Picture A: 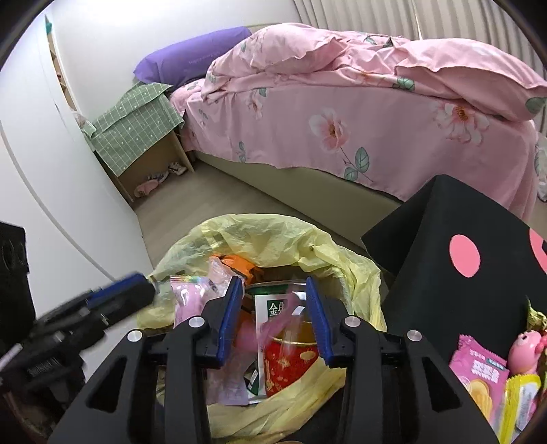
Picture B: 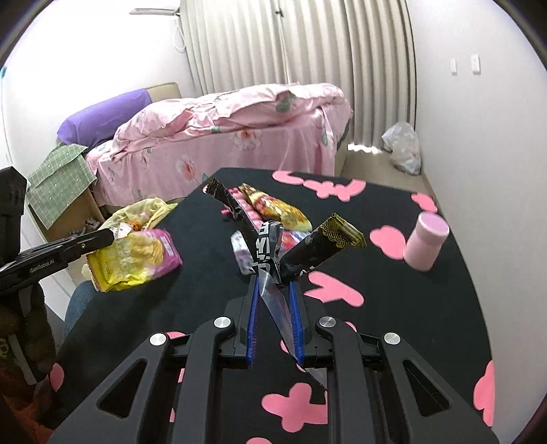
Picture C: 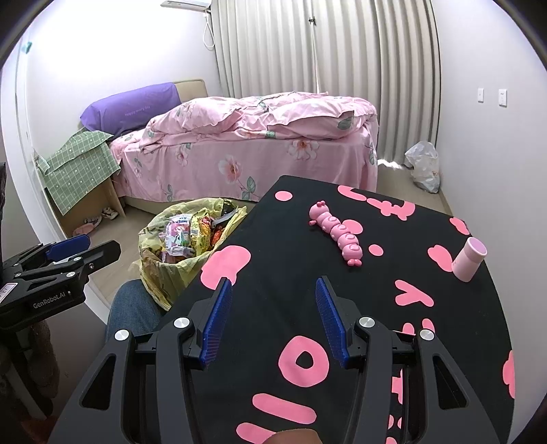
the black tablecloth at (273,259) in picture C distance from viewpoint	31.1 centimeters
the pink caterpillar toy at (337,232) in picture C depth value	33.3 centimeters
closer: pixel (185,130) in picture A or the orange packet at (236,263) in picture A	the orange packet at (236,263) in picture A
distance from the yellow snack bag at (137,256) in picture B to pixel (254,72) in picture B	259.6 centimeters
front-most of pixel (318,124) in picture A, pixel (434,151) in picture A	pixel (434,151) in picture A
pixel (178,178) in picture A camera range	156.2 centimeters
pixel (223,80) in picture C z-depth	235.8 centimeters
